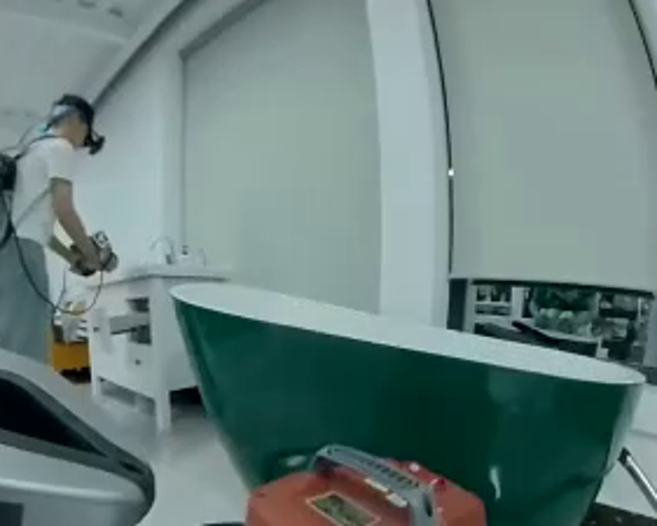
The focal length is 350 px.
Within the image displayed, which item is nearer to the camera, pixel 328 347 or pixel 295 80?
pixel 328 347

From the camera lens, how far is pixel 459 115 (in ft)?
4.630

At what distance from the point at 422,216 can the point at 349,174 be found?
0.481 m

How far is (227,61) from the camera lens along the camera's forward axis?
7.257 ft

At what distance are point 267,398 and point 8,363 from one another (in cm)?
64.4

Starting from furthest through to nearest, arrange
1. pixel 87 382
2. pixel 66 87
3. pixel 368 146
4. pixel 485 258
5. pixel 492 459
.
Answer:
pixel 66 87
pixel 87 382
pixel 368 146
pixel 485 258
pixel 492 459

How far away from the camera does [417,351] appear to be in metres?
0.579

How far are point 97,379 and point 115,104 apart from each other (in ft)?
8.163

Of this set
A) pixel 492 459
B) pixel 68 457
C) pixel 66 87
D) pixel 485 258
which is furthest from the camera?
pixel 66 87

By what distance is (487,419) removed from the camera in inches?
20.81

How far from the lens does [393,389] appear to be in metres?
0.588

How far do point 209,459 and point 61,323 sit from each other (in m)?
1.744

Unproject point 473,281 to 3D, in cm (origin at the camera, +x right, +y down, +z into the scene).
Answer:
(56.7, 5.3, 140.9)

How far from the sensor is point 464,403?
0.544 metres

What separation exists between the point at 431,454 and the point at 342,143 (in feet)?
4.691

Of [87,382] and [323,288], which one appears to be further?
[87,382]

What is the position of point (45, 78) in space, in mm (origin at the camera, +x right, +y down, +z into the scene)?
(-2460, -1974, 2692)

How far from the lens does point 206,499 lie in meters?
0.842

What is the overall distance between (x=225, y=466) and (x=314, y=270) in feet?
3.226

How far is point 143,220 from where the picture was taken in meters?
2.389

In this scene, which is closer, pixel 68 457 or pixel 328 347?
pixel 68 457

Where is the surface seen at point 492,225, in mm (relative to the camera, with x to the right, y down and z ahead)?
(583, -152, 1304)

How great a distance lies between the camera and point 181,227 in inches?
92.21
